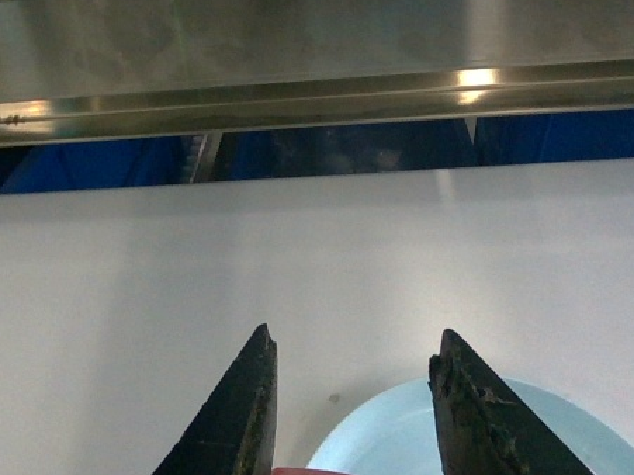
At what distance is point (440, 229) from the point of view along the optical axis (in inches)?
15.37

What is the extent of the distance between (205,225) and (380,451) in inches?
7.93

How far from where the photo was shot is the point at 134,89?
1.067 ft

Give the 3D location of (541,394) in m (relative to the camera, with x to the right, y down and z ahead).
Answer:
(0.114, 0.080, 0.291)

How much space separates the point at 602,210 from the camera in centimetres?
39.2

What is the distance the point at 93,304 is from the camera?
0.372 metres

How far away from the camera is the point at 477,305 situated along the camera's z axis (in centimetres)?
35.1

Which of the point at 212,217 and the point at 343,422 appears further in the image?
the point at 212,217

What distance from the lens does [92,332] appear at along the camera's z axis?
1.177 feet

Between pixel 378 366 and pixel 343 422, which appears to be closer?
pixel 343 422

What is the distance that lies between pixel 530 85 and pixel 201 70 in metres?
0.189

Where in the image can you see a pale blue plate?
[574, 439]

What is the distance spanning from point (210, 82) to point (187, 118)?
3.0cm

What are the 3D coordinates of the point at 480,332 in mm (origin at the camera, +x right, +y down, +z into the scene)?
(96, 56, 338)

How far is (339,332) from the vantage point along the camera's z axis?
346mm

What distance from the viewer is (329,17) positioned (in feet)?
0.956

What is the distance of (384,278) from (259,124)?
0.127 meters

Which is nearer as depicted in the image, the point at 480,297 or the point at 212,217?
the point at 480,297
